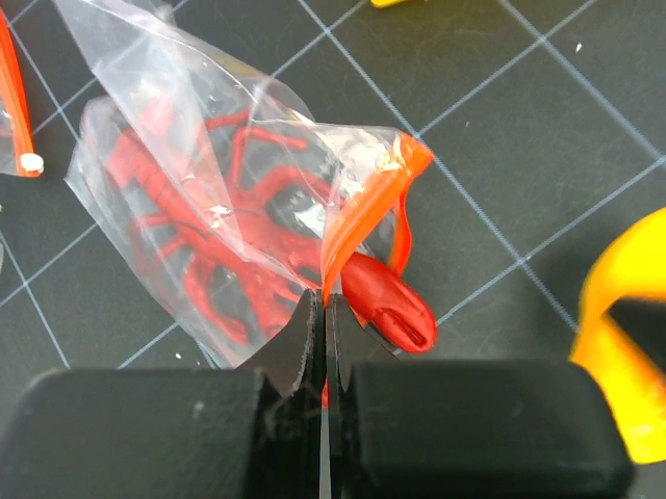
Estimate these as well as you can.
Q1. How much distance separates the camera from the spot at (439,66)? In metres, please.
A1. About 0.282 m

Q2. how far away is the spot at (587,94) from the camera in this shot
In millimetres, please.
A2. About 260 mm

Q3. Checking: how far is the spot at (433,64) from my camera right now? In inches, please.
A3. About 11.1 in

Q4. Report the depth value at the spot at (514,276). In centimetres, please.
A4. About 25.7 cm

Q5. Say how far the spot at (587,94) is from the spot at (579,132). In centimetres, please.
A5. About 2.6 cm

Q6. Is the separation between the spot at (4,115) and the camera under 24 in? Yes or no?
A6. Yes

